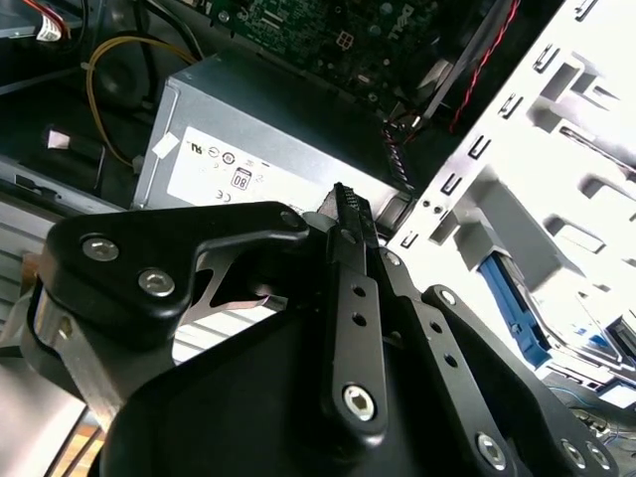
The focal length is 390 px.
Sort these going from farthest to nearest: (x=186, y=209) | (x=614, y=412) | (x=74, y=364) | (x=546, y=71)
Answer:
(x=614, y=412)
(x=546, y=71)
(x=186, y=209)
(x=74, y=364)

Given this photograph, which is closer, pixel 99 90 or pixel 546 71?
pixel 546 71

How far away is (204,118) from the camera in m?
0.197

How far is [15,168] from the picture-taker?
20.6cm

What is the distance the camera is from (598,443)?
79 mm

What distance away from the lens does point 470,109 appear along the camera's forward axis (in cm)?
18.7

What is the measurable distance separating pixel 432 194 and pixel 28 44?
0.889 feet

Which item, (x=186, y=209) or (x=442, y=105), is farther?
(x=442, y=105)

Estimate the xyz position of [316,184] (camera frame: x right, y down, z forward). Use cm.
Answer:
(0.0, -2.8, 21.4)

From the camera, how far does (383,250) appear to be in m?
0.125

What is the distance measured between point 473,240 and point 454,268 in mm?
50

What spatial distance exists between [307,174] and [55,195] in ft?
0.454

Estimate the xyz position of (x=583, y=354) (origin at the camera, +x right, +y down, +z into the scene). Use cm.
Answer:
(19.8, 8.8, 28.8)

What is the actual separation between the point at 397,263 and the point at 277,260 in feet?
0.126

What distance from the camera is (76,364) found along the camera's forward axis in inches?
2.87

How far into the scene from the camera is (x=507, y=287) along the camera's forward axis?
1.095 ft

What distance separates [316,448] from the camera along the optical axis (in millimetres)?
61

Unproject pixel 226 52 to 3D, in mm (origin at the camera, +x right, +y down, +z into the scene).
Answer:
(-66, -133, 283)

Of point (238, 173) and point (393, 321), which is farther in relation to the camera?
point (238, 173)

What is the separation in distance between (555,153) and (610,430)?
218.6 cm

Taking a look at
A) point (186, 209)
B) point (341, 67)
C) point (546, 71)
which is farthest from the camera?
point (341, 67)

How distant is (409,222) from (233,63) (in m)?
0.161

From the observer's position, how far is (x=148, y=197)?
0.729 feet
